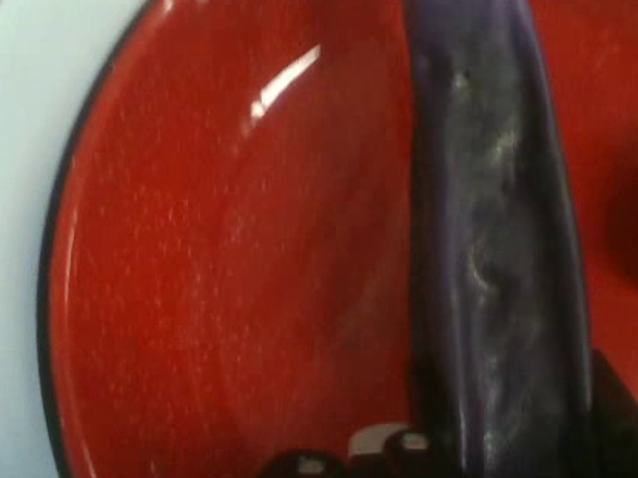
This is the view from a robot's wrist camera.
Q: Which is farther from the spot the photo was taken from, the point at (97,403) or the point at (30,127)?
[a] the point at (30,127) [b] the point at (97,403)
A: a
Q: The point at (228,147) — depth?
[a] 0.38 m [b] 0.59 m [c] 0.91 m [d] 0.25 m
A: d
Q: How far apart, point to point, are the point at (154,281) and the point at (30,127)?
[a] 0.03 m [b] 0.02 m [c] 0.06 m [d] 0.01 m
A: c
